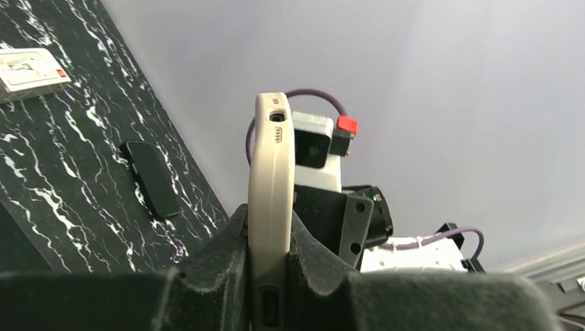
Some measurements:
- Tell me if the cream phone case at pixel (271, 170) is nearer to the camera than 6 centimetres.
- no
- Tell me if the point at (170, 47) is nearer to the camera than 100 centimetres.
- yes
- Tell me if the point at (109, 217) is nearer to the camera than 72 centimetres.
- yes
